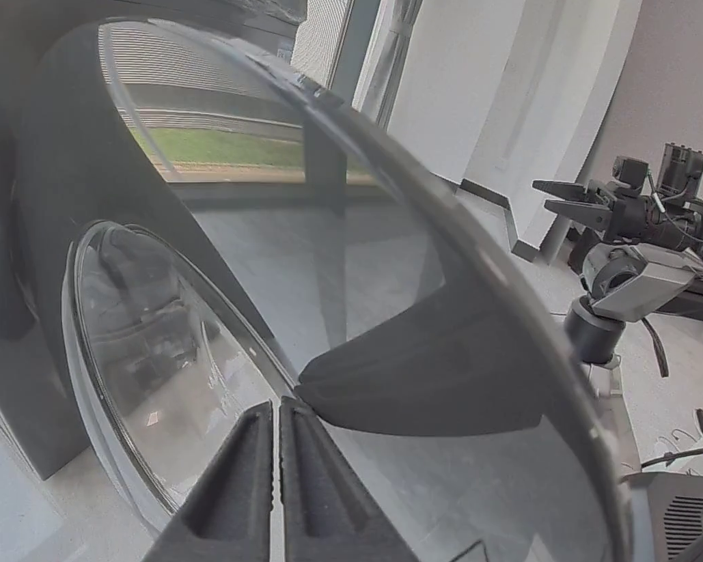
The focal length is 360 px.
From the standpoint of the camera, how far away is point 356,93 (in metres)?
2.19

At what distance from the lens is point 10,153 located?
0.654ft

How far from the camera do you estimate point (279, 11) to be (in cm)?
44.8

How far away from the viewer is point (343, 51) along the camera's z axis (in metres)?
1.90

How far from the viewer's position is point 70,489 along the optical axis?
47.3 cm

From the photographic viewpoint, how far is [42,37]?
0.17 meters

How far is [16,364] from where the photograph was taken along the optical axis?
0.30 meters

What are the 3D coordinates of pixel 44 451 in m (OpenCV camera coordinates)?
(-0.439, 0.287, 0.397)

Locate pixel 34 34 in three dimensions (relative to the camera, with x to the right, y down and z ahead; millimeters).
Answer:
(-245, -190, 164)

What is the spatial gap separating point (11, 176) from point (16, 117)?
2.16 inches

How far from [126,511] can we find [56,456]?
0.16 meters

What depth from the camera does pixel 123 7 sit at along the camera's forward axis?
0.734 ft
